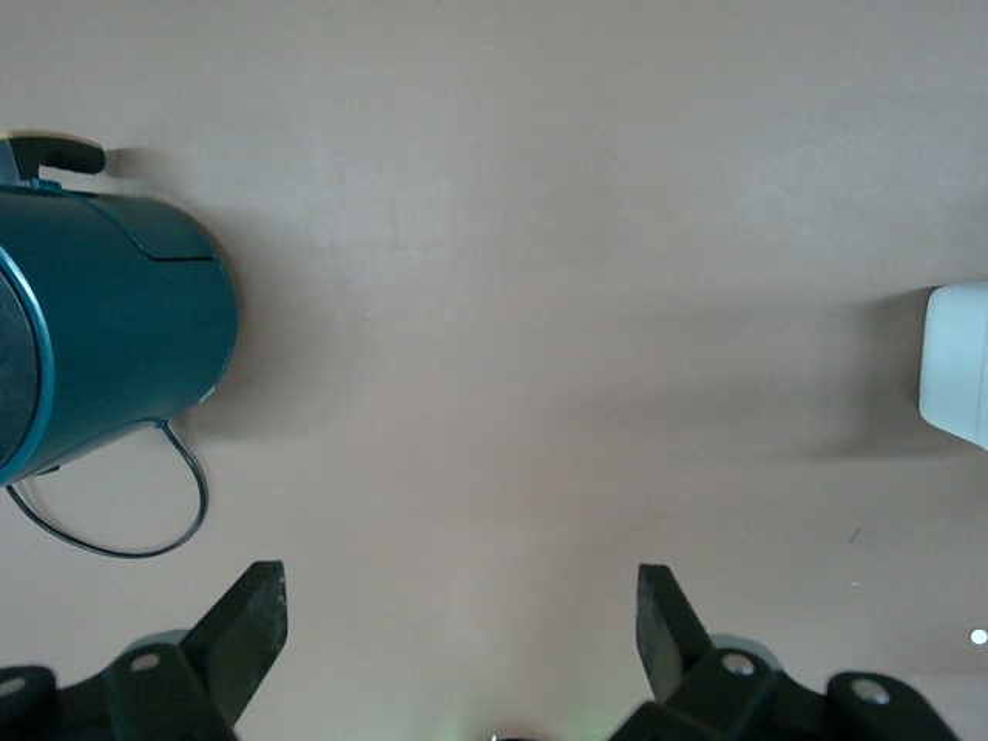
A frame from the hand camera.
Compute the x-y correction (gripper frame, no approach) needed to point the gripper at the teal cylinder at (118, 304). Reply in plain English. The alignment correction needed for the teal cylinder at (118, 304) in the end effector's frame is 0.269m left and 0.091m up.
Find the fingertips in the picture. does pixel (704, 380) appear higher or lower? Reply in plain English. In the picture, pixel (704, 380) appears higher than the fingertips.
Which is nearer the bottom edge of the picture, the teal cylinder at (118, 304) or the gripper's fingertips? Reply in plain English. The gripper's fingertips are closer to the bottom edge than the teal cylinder at (118, 304).
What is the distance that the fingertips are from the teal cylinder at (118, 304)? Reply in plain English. The Euclidean distance from the gripper fingertips to the teal cylinder at (118, 304) is 0.398m.
